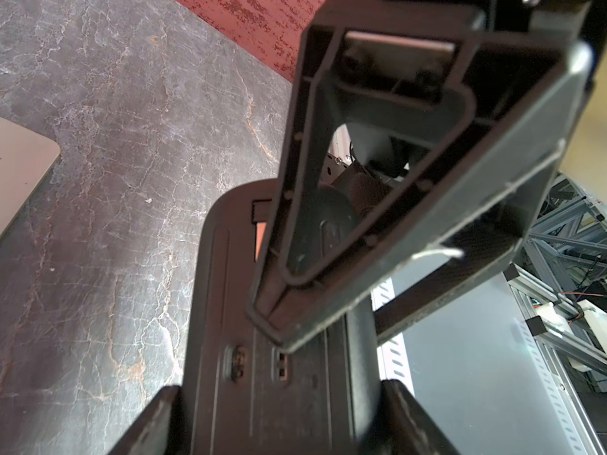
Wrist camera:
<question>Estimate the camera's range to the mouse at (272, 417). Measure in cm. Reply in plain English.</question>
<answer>The mouse at (272, 417) appears at a camera distance of 7.6 cm.</answer>
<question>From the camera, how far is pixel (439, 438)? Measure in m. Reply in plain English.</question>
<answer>The distance from the camera to pixel (439, 438) is 0.071 m.</answer>
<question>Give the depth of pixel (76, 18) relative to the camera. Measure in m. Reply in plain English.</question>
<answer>Pixel (76, 18) lies at roughly 0.346 m from the camera.</answer>
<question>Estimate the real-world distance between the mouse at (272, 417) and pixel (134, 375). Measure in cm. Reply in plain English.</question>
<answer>The vector from the mouse at (272, 417) to pixel (134, 375) has a length of 18.2 cm.</answer>
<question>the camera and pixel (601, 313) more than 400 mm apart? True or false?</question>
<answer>True</answer>
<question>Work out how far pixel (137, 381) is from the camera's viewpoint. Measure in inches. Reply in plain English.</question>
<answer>The estimated depth of pixel (137, 381) from the camera is 8.4 in.</answer>
